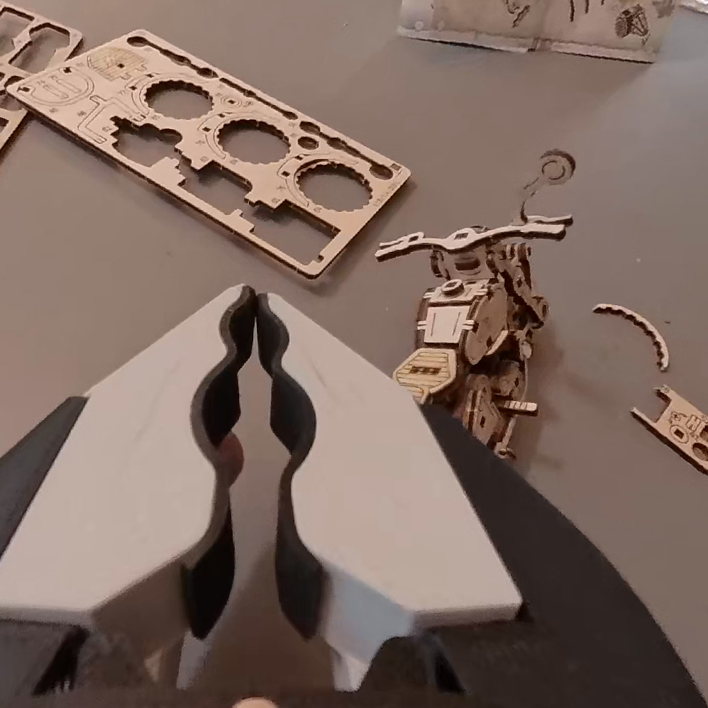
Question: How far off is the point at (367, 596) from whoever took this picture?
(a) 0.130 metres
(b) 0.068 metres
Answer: b

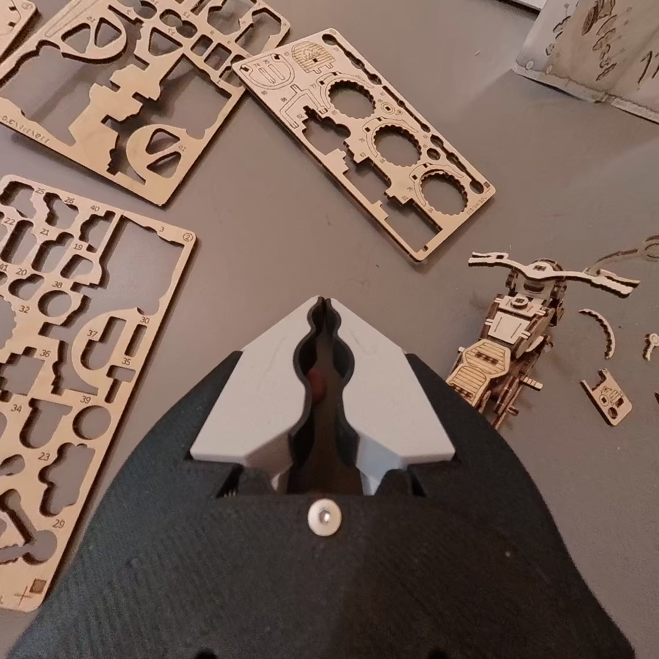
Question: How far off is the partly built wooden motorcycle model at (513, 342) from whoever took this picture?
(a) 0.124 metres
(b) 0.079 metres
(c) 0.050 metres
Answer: a

